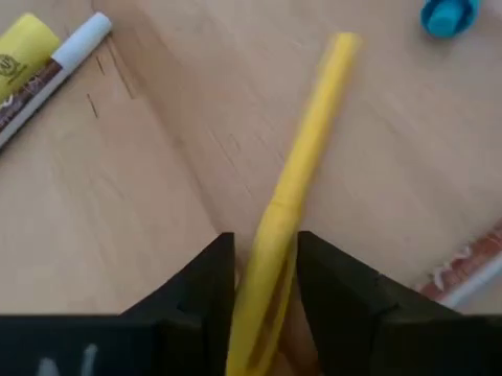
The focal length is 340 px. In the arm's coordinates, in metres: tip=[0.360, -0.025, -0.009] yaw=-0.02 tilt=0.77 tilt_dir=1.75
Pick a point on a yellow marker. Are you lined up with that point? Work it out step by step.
Yellow marker: pixel (302, 171)
Spot straight below the gripper: (268, 250)
Error right in the image ≈ 0.013 m
Error up in the image ≈ 0.024 m
Image right, in the arm's axes = (cos(yaw), sin(yaw)) = (cos(-0.02), sin(-0.02)) = (1.000, -0.020)
Image up, in the arm's axes = (-sin(yaw), cos(yaw)) = (0.020, 1.000)
Move = error right * image right + error up * image up = 0.013 * (1.000, -0.020) + 0.024 * (0.020, 1.000) = (0.013, 0.024) m
Goal = tip + move = (0.360, -0.025) + (0.013, 0.024) = (0.373, -0.001) m
Length of the move = sqrt(0.013^2 + 0.024^2) = 0.027 m
Lined up (within 0.02 m)? 0.027 >= 0.02, so no
